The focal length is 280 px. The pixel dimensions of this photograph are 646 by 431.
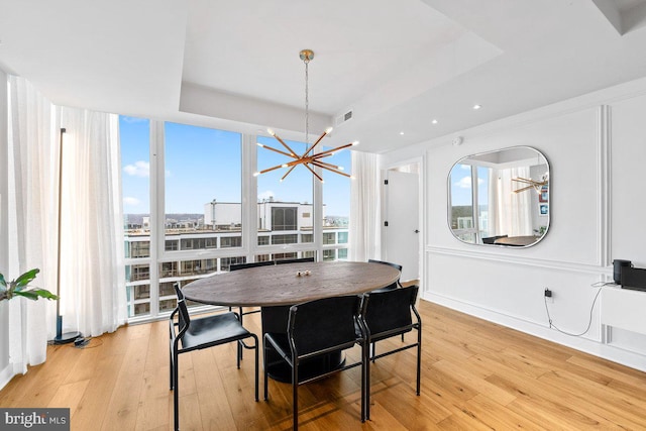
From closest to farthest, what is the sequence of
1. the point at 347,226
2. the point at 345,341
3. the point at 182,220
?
the point at 345,341
the point at 182,220
the point at 347,226

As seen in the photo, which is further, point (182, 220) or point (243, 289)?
point (182, 220)

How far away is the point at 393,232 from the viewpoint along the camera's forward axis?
517cm

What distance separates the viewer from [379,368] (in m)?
2.37

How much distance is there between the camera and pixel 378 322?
77.4 inches

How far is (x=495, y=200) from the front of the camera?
11.4 ft

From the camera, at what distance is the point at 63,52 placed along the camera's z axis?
1930 mm

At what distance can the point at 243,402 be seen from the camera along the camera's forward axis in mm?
1953

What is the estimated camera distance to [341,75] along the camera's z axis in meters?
2.89

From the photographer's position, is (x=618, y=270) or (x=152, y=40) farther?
(x=618, y=270)

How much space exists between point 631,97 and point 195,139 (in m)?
4.57

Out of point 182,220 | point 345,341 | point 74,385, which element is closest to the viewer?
point 345,341

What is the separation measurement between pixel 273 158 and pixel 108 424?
3.36 m

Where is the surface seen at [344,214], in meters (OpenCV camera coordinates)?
(0.39, -0.02, 4.93)

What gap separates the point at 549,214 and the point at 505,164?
77 cm

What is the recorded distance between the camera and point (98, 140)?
3014 millimetres

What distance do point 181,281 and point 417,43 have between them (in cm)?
381

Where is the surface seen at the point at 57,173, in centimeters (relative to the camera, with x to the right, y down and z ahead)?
(-265, -42, 277)

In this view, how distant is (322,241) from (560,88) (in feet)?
11.3

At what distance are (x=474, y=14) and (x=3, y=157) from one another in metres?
3.47

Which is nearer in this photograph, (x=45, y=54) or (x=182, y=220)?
(x=45, y=54)

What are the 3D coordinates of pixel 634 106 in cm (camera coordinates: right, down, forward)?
(267, -93, 237)

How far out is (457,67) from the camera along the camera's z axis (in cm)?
227
